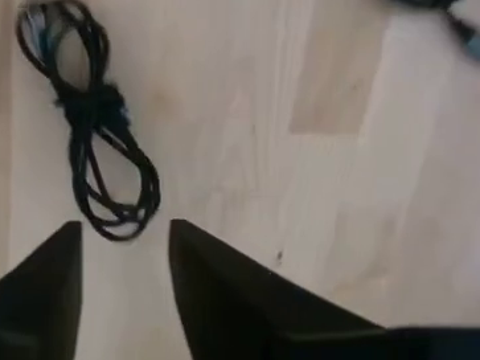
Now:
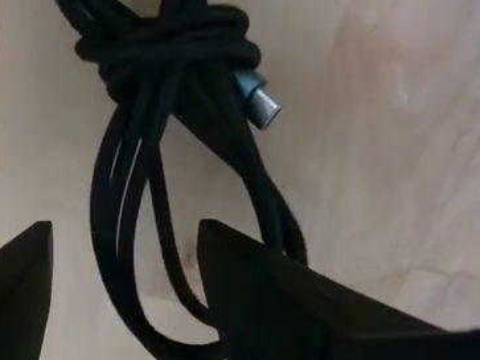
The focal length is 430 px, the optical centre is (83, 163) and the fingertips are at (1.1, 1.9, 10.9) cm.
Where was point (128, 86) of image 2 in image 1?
[78, 117]
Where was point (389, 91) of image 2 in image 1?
[180, 115]
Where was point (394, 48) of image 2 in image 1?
[178, 98]
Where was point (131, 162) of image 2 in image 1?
[81, 152]
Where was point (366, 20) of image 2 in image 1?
[164, 87]
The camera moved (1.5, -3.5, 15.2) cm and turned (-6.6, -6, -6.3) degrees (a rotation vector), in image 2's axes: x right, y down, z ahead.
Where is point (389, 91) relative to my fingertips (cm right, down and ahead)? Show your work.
Match in image 1: (180, 115)
Lens distortion: small
Without the rotation = (180, 115) rotated by (6.6, 6, 6.3) degrees = (239, 76)
Shift in x = 239 - 389 = -150 px
Pixels from centre = 239 - 83 = 156 px
Depth = (focal length * move right - pixels from centre * move ahead) / shift = (430 * 1.5 - 156 * 15.2) / (-150) = (645 - 2371.2) / (-150) = -1726.2 / (-150) = 11.5 cm
Right of the camera = (x - centre x) * depth / focal length = (389 - 83) * 11.5 / 430 = 8.2 cm
Down from the camera = (y - centre y) * depth / focal length = (91 - 163) * 11.5 / 430 = -1.9 cm
Offset = (right, down, depth) - fingertips = (8.2, -1.9, 11.5) - (1.1, 1.9, 10.9) = (7.1, -3.8, 0.6) cm
Between the fingers? no
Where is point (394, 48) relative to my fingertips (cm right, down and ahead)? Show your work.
Match in image 1: (178, 98)
Lens distortion: small
Without the rotation = (178, 98) rotated by (6.6, 6, 6.3) degrees = (239, 58)
Shift in x = 239 - 394 = -155 px
Pixels from centre = 239 - 83 = 156 px
Depth = (focal length * move right - pixels from centre * move ahead) / shift = (430 * 1.5 - 156 * 15.2) / (-155) = (645 - 2371.2) / (-155) = -1726.2 / (-155) = 11.1 cm
Right of the camera ≈ 8.2 cm
Down from the camera ≈ -3.0 cm
Offset = (right, down, depth) - fingertips = (8.2, -3.0, 11.1) - (1.1, 1.9, 10.9) = (7.1, -4.9, 0.2) cm
Between the fingers? no
